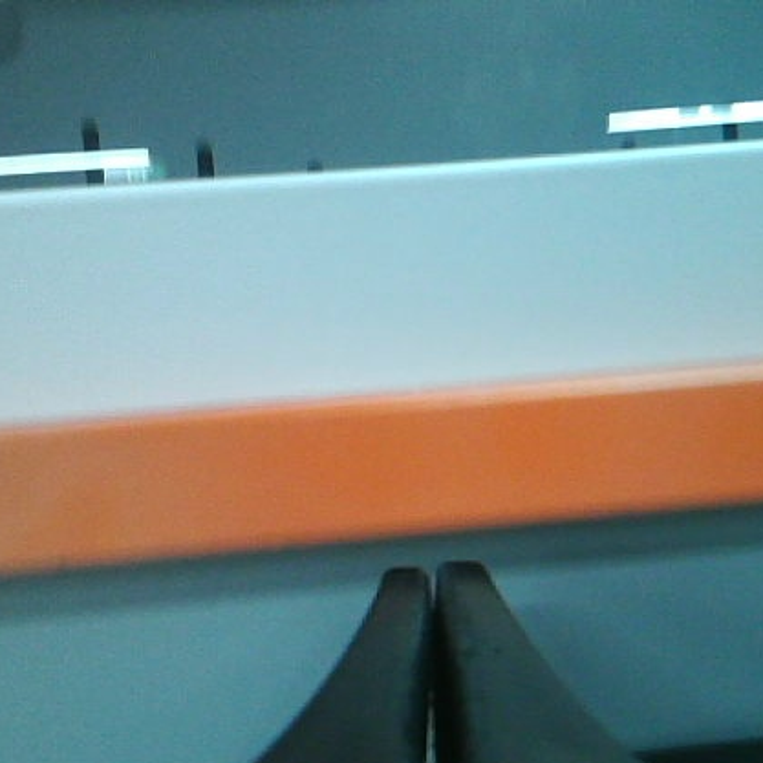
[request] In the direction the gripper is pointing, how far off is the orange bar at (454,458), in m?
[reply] Roughly 0.042 metres
